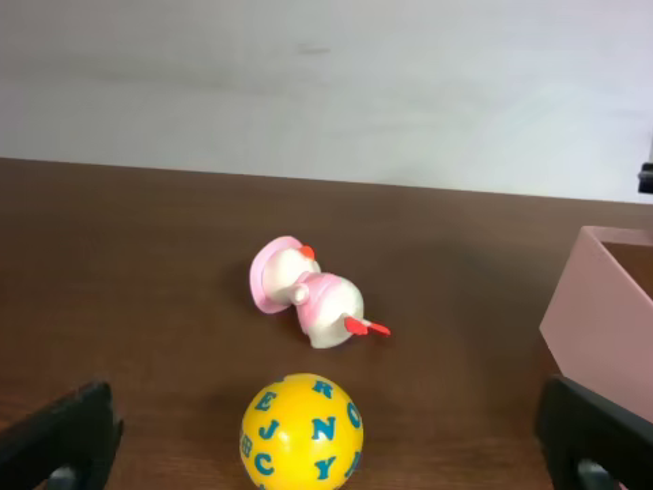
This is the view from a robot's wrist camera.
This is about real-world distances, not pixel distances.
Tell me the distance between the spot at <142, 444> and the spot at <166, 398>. Around 3.5cm
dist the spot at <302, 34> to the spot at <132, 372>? Around 42.5cm
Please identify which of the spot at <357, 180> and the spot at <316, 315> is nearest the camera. The spot at <316, 315>
